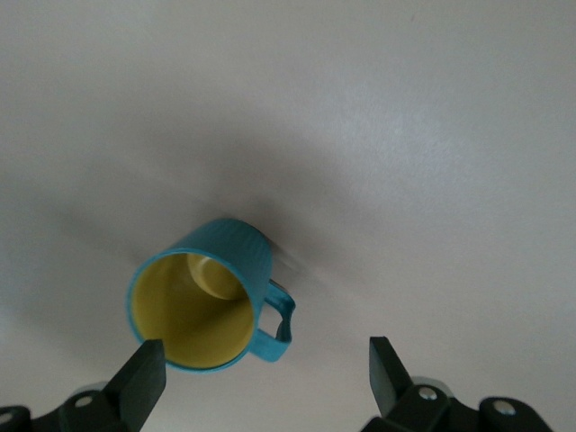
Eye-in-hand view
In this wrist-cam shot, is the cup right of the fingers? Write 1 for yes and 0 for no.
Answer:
0
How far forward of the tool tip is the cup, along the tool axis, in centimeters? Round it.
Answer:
Something like 13 cm.
